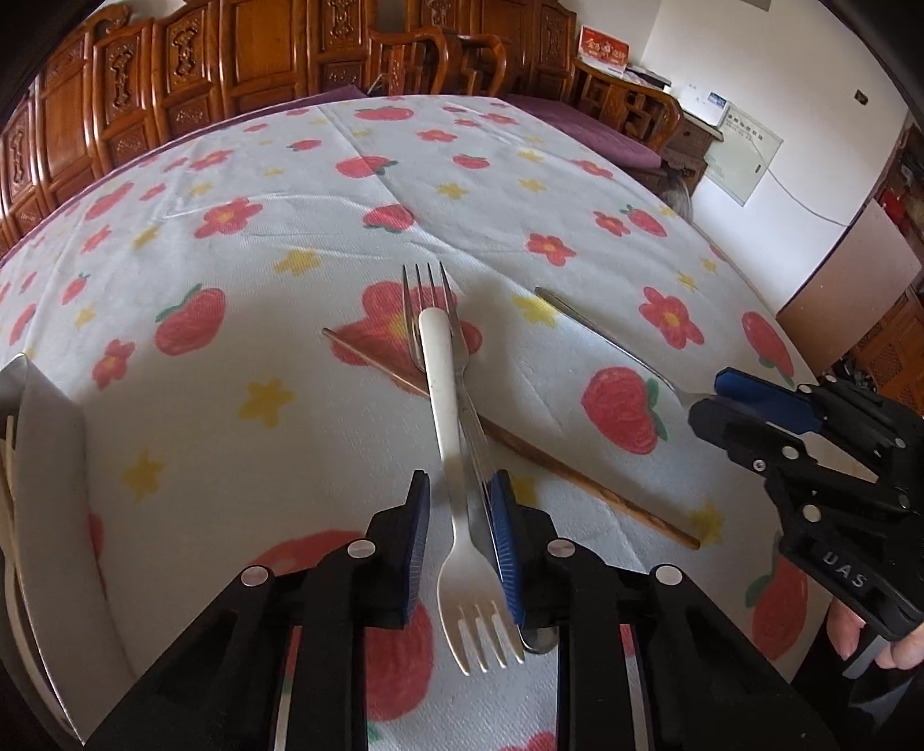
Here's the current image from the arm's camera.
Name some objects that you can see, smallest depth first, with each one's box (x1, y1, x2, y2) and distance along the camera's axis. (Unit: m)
metal fork: [403, 265, 524, 675], 0.111 m
purple seat cushion: [507, 95, 661, 169], 0.727 m

